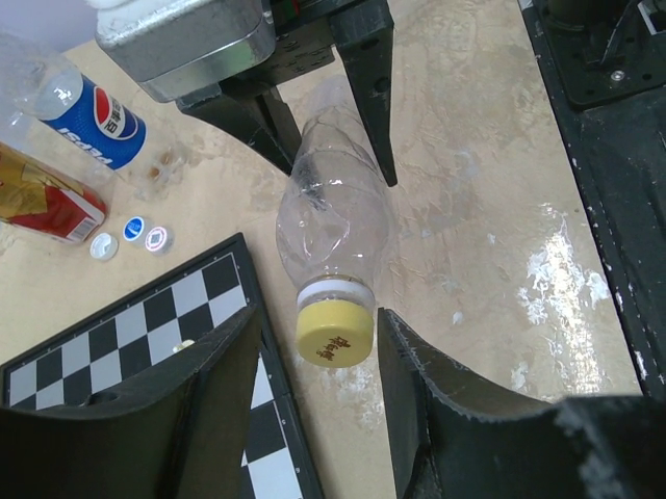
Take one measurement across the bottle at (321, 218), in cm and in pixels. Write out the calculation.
Real size ~ 5.3 cm
Edge pixels: (279, 210), (393, 234)
Size in the image = sqrt((393 - 279)**2 + (234 - 210)**2) = 116 px
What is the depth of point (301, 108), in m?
0.445
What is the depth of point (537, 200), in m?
0.325
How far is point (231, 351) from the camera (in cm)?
10.7
